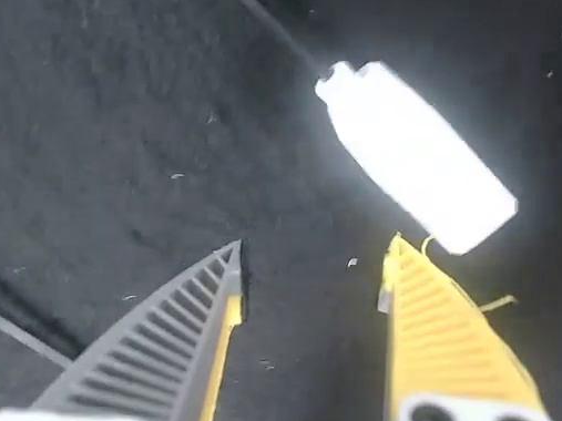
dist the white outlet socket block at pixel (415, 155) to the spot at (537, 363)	10.2 cm
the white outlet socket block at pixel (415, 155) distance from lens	14.9 cm
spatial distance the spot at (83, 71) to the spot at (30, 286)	7.8 cm
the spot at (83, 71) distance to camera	14.0 cm
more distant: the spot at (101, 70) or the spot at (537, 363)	the spot at (537, 363)
